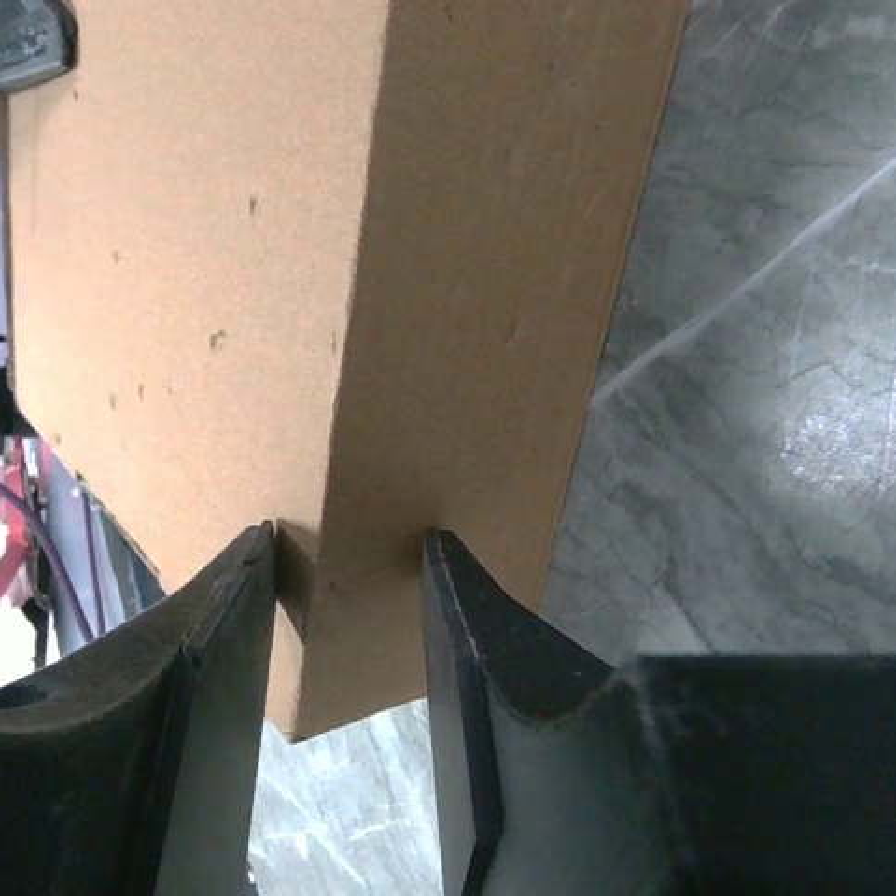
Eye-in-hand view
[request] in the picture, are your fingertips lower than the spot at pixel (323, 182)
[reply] yes
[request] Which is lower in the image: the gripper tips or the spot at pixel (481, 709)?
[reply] the spot at pixel (481, 709)
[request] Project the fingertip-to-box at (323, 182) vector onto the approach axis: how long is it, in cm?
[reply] 3.0
